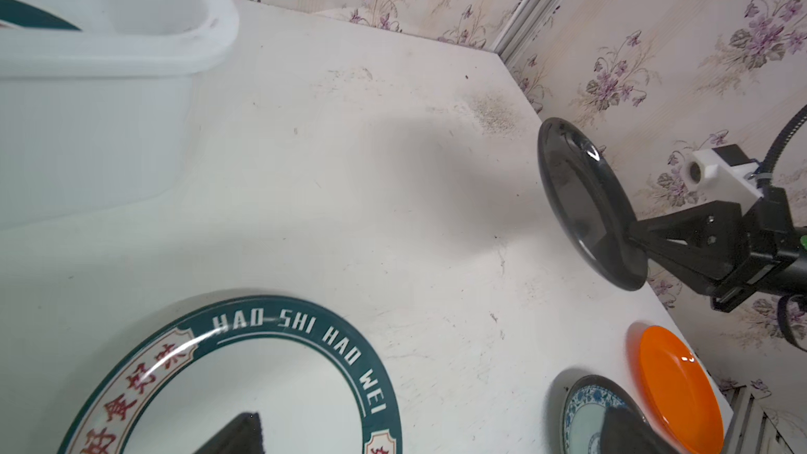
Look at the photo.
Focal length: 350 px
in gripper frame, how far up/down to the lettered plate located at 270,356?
3.7 inches down

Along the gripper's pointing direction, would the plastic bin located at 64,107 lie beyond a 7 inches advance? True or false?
false

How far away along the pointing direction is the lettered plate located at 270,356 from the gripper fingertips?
around 4.5 inches

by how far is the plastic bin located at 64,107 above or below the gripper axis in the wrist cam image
2.5 inches up

